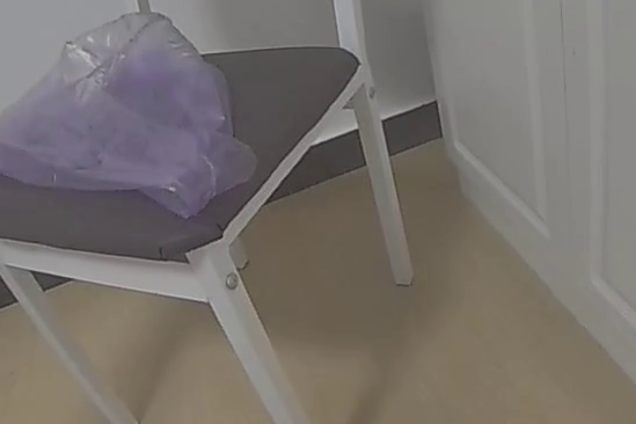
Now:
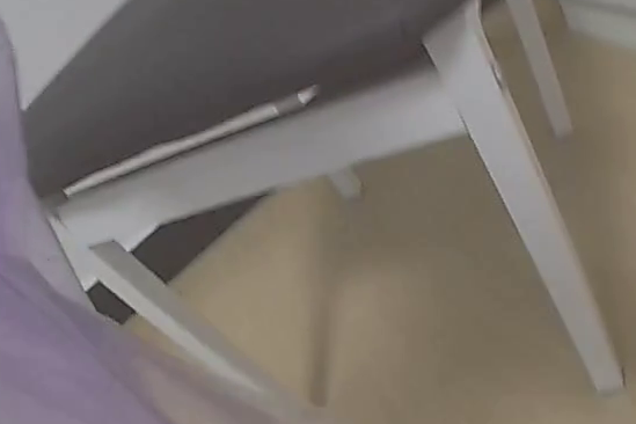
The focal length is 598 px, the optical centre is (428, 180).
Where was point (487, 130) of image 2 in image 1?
[224, 307]
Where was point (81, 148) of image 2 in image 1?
[2, 222]
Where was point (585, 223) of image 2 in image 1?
[375, 360]
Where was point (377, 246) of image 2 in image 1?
hidden
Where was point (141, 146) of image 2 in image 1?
[32, 239]
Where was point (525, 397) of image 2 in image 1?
out of view
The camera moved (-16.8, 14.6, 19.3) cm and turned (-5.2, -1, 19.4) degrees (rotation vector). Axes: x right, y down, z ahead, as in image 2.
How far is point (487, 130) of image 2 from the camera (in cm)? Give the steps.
Same point in image 1: (224, 307)
Lens distortion: too large to triangulate
Depth ≈ 32.2 cm
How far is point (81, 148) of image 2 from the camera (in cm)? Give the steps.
Same point in image 1: (2, 222)
Lens distortion: too large to triangulate
Depth ≈ 32.2 cm
